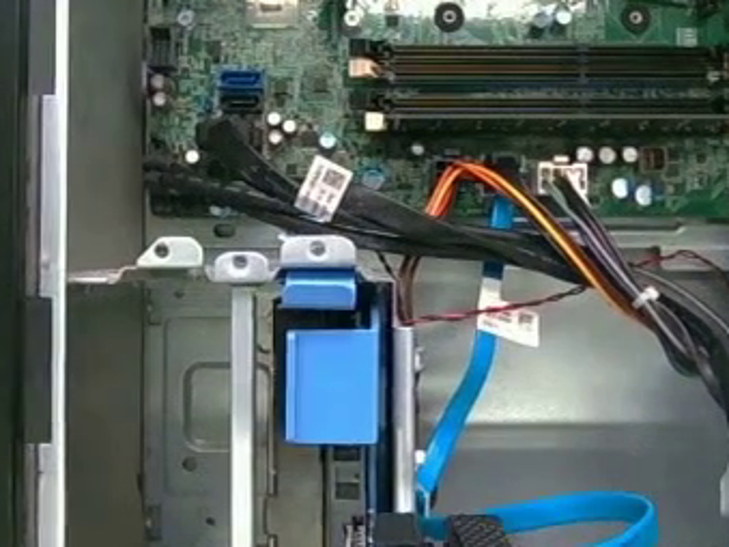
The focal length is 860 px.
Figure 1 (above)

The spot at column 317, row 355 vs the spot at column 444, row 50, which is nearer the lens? The spot at column 317, row 355
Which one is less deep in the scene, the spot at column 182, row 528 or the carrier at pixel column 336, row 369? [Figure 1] The carrier at pixel column 336, row 369
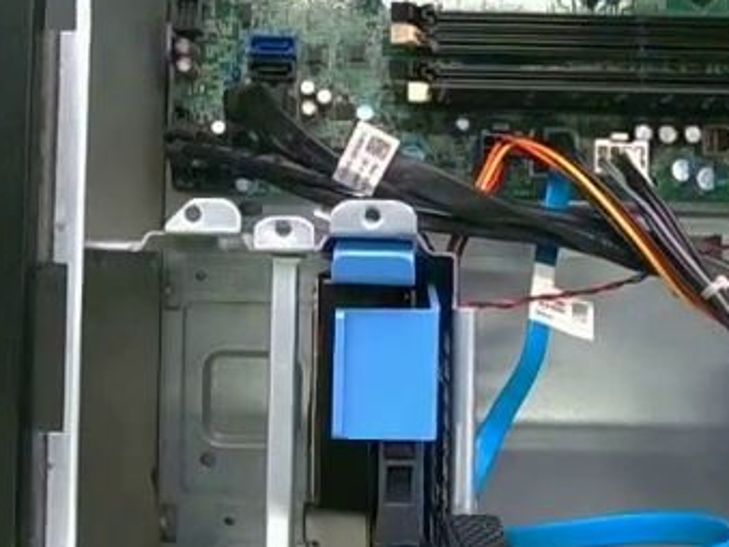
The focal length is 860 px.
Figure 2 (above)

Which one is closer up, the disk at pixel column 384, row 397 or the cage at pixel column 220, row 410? The disk
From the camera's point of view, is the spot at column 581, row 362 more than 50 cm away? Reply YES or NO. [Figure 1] NO
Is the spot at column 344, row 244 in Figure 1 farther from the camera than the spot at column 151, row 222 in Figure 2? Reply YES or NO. NO
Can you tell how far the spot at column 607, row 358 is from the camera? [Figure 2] 33.0 cm
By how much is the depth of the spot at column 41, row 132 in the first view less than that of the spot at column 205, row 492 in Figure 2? 14.2 cm
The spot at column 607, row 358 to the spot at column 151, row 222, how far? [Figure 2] 17.7 cm
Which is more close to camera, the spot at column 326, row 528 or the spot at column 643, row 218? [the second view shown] The spot at column 326, row 528
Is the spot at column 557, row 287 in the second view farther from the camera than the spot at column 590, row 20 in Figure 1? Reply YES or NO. NO
